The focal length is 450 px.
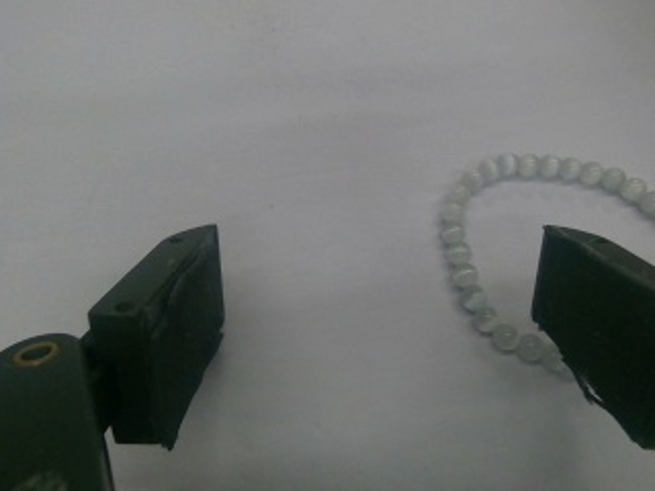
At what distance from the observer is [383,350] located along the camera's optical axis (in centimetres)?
10.3

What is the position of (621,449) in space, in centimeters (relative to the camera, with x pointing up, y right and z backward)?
(-4.4, 6.3, -9.4)

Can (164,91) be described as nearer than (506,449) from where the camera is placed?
No

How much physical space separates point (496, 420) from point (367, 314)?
0.037 m

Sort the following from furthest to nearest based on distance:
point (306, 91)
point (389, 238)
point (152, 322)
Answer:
point (306, 91)
point (389, 238)
point (152, 322)

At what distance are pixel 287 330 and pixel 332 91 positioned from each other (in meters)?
0.074

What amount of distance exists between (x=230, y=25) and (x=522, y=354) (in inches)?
5.20

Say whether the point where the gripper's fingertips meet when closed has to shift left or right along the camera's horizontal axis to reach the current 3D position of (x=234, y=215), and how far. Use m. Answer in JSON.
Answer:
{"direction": "left", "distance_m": 0.036}

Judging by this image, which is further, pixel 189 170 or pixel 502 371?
pixel 189 170

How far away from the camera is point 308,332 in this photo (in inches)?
4.11

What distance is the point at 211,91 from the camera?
0.441 feet

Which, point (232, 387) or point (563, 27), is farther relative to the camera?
point (563, 27)

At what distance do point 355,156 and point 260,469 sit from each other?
0.267ft

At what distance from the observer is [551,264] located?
8.5cm

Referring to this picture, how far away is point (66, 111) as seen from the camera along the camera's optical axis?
0.431 ft

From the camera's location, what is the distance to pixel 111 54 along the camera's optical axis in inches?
5.55

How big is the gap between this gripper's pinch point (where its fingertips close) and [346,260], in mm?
7

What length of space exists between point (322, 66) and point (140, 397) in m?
0.111

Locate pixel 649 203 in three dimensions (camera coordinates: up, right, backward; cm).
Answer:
(1.1, 8.5, -11.5)

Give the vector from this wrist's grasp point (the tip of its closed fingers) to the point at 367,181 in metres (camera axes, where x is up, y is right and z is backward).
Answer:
(0.020, -0.001, -0.010)

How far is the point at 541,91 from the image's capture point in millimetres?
134

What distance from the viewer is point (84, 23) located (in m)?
0.147

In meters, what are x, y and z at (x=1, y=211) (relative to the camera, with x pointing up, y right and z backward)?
(0.009, -0.086, -0.118)

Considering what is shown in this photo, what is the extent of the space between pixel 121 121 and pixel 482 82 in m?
0.109

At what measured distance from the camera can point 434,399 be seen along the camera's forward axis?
0.322ft

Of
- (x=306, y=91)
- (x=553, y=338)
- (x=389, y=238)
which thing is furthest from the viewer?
(x=306, y=91)

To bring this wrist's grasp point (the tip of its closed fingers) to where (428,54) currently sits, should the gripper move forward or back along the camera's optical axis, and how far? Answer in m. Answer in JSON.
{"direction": "forward", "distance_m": 0.029}
